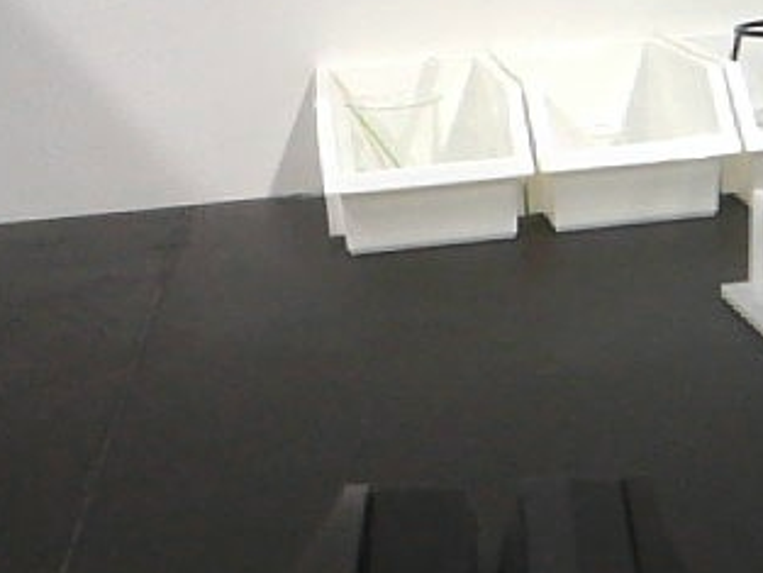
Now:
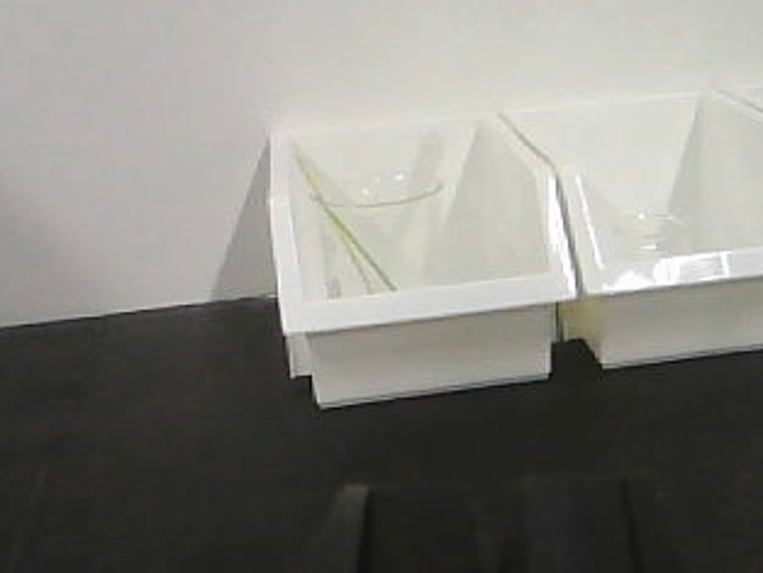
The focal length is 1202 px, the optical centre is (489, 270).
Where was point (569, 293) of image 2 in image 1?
[529, 170]
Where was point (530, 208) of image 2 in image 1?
[504, 113]
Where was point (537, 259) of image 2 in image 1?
[507, 147]
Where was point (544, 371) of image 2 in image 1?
[513, 232]
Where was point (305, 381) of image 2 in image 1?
[341, 239]
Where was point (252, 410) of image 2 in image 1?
[302, 255]
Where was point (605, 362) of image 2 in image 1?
[558, 226]
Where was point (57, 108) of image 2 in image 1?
[156, 43]
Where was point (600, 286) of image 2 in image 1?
[552, 166]
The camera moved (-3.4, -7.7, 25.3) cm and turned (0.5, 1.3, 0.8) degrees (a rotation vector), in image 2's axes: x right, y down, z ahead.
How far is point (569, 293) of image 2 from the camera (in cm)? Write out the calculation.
Match in image 1: (529, 170)
Lens distortion: small
Without the rotation = (529, 170) rotated by (-0.5, -1.3, -0.8) degrees = (500, 180)
Shift in y = 180 - 293 = -113 px
Pixels from centre = 180 - 270 = -90 px
Depth = (focal length · move down - pixels from centre · move ahead) / shift = (1202 · (-7.7) - (-90) · 25.3) / (-113) = (-9255.4 - (-2277)) / (-113) = -6978.4 / (-113) = 61.8 cm
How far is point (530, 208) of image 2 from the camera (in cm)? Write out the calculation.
Match in image 1: (504, 113)
Lens distortion: small
Without the rotation = (504, 113) rotated by (-0.5, -1.3, -0.8) degrees = (475, 124)
Shift in y = 124 - 208 = -84 px
Pixels from centre = 124 - 270 = -146 px
Depth = (focal length · move down - pixels from centre · move ahead) / shift = (1202 · (-7.7) - (-146) · 25.3) / (-84) = (-9255.4 - (-3693.8)) / (-84) = -5561.6 / (-84) = 66.2 cm
